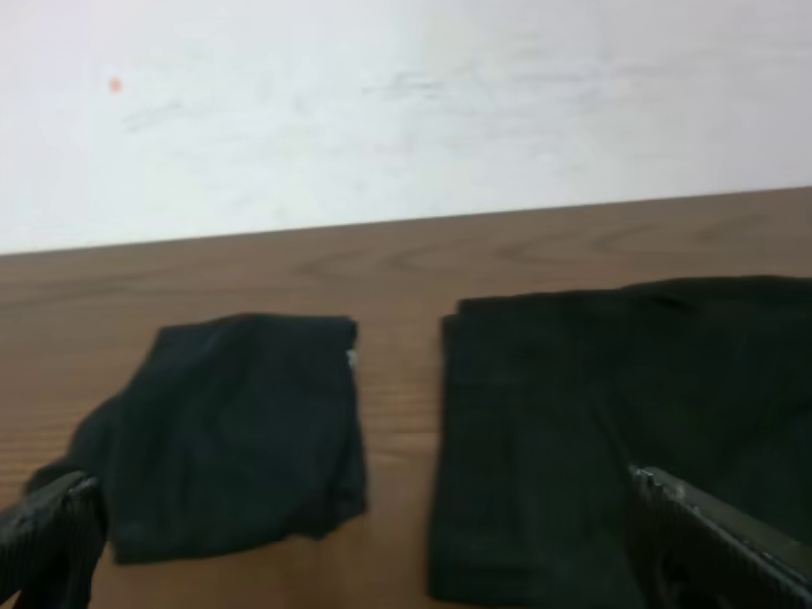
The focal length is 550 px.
remaining stroke from fingertips to the black garment at (220, 447): 16.2 cm
tool tip to the black cloth at (731, 374): 34.4 cm
fingertip-to-black garment at (220, 447) lateral offset: 7.8 cm to the left
